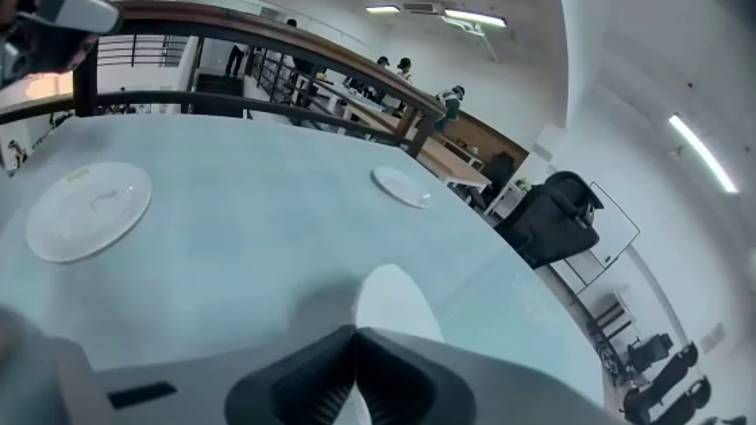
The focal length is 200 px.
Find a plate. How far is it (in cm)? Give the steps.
Position in the image: (400, 185)
Opposite edges: (374, 170), (431, 204)
Apparent size = sqrt((431 - 374)^2 + (204 - 170)^2) = 66 px
True size: about 16.0 cm
Depth = focal length * true size / apparent size = 200 * 16.0 / 66 = 48.5 cm
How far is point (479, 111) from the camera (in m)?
3.725
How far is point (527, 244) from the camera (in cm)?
85.1
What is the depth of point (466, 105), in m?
3.920
